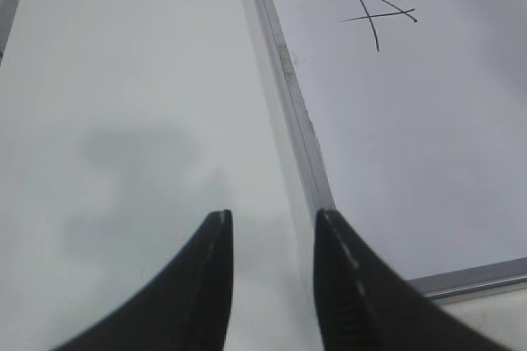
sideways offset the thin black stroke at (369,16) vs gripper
To line the gripper up with the thin black stroke at (369,16), it needs to move 112mm right.
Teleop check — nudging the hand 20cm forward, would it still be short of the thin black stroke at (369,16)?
Yes.
